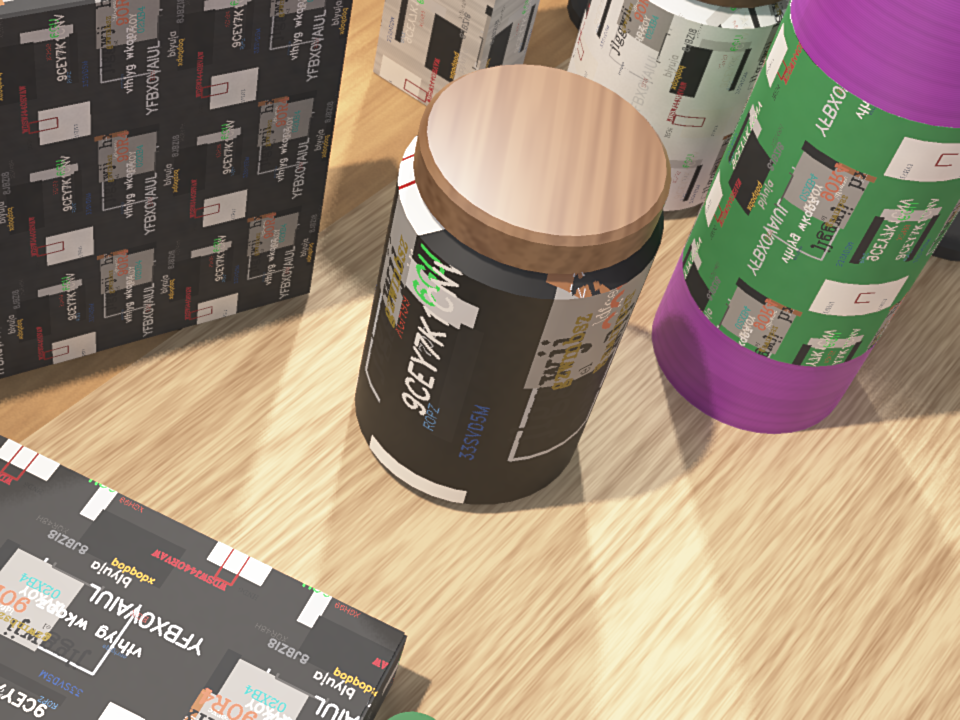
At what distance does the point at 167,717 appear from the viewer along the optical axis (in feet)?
1.27

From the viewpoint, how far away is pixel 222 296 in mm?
505

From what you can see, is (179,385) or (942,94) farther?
(179,385)

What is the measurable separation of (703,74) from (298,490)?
209 millimetres

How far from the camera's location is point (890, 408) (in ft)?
1.80

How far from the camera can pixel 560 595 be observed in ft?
1.54

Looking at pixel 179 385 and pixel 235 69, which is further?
pixel 179 385

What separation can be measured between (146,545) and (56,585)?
27 millimetres

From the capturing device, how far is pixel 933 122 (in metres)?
0.41

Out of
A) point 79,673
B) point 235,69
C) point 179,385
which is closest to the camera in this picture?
point 79,673

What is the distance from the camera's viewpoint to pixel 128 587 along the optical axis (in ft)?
1.34

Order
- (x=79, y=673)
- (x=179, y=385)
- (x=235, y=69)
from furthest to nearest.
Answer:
(x=179, y=385) > (x=235, y=69) > (x=79, y=673)

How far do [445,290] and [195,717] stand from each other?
13.4 cm

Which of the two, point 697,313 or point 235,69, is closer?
point 235,69

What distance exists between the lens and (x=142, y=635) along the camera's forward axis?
15.74 inches

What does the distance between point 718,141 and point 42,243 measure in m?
0.26

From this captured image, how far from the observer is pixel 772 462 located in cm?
52.1

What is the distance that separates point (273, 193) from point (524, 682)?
176 millimetres

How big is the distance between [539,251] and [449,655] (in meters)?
0.14

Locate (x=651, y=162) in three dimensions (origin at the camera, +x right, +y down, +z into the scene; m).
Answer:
(0.048, -0.056, 0.412)

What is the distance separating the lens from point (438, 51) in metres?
0.58

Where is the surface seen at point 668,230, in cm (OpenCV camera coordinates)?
(7.6, -5.2, 58.6)

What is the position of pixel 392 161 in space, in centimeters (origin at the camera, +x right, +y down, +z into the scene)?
(-3.5, -7.9, 58.2)
